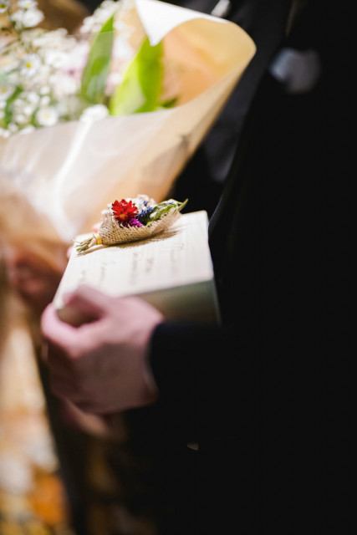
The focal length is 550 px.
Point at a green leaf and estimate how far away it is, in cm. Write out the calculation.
Pixel: (98, 65)
Opposite edges: (90, 102), (113, 15)
Span in pixels = sqrt((113 - 90)^2 + (102 - 15)^2) = 90 px
True span ≈ 8.5 cm
Depth = focal length * true span / span in pixels = 550 * 8.5 / 90 = 51.9 cm
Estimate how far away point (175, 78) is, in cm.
51.6
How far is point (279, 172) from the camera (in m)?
0.372
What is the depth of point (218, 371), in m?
0.357
